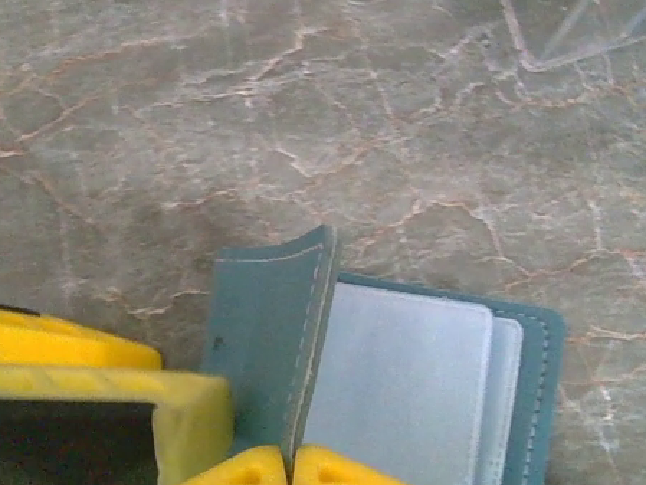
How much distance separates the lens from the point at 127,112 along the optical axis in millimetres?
168

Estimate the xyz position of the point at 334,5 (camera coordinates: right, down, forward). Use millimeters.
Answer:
(3, -67, 161)

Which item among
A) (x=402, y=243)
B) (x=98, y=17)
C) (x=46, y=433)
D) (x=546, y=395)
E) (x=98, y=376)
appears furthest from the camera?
(x=98, y=17)

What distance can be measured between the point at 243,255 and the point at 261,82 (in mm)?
53

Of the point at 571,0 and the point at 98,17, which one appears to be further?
the point at 98,17

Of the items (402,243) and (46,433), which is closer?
(46,433)

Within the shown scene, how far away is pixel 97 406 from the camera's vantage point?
8.6 cm

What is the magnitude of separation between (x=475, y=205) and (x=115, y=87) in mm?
112

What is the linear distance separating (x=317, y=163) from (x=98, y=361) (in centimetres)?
7.8

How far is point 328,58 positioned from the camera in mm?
159

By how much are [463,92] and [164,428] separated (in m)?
0.112

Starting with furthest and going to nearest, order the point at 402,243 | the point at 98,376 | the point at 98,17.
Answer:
the point at 98,17 → the point at 402,243 → the point at 98,376

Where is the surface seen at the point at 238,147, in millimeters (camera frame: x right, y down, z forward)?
(-24, -27, 161)

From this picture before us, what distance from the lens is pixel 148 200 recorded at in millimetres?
163

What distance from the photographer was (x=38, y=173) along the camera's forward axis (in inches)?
6.74

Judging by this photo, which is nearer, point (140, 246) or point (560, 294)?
point (560, 294)

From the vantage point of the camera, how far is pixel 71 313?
0.535ft

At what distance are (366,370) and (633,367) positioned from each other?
2.50 inches

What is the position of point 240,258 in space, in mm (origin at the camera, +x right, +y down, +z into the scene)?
(-21, 4, 143)

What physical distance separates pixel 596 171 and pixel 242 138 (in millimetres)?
93

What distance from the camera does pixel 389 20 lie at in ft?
0.517

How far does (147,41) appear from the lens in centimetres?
17.1

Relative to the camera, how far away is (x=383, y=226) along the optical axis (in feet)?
0.492
